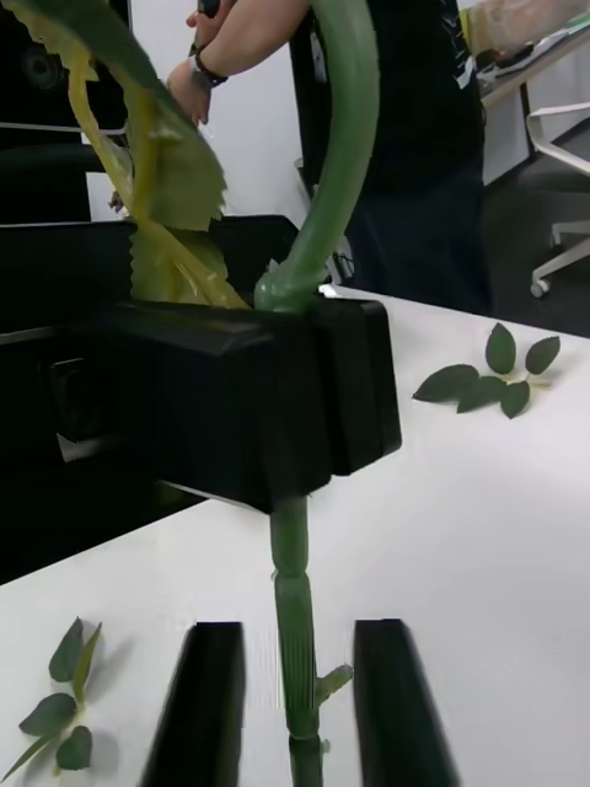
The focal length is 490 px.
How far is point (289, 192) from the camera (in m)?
2.287
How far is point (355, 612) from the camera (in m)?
0.375
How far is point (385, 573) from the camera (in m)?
0.392
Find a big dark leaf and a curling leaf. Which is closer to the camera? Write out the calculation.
Big dark leaf: at (49, 717), depth ≈ 40.5 cm
Curling leaf: at (543, 353), depth ≈ 48.0 cm
Depths: 40.5 < 48.0
Answer: big dark leaf
